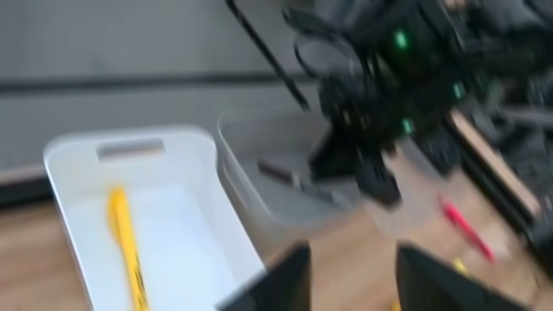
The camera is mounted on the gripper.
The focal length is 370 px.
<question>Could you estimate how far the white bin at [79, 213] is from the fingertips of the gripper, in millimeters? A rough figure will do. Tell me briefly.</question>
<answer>About 320 millimetres from the white bin at [79, 213].</answer>
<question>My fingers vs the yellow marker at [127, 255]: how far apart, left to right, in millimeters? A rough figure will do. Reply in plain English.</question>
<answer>185 millimetres left to line up with the yellow marker at [127, 255].</answer>
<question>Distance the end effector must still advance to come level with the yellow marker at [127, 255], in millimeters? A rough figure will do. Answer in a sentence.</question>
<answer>I'd say 188 millimetres.</answer>
